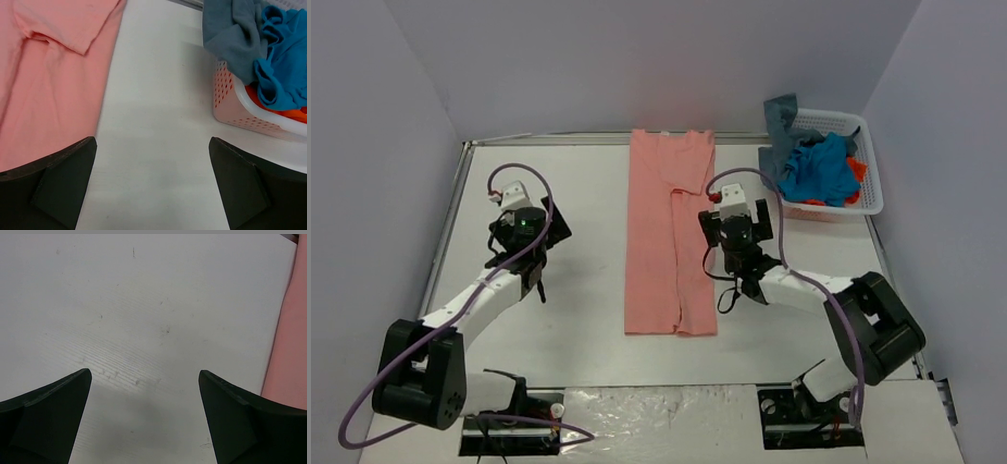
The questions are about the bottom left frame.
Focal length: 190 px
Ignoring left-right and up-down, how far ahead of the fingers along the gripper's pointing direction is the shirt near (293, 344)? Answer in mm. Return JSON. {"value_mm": 124}
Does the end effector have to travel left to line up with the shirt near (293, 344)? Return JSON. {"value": false}
